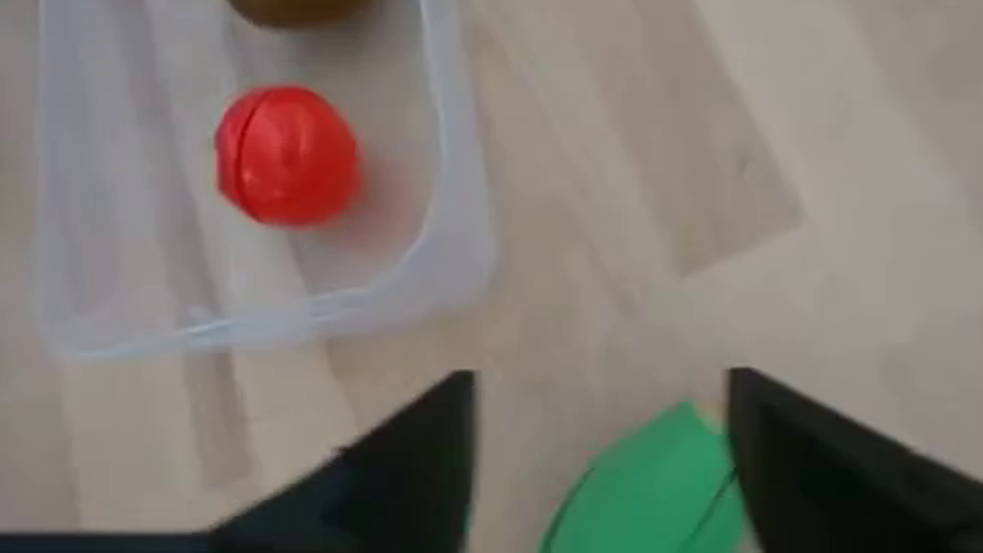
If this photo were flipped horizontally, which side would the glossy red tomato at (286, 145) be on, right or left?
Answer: Right
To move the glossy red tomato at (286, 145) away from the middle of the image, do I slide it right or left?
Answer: Left
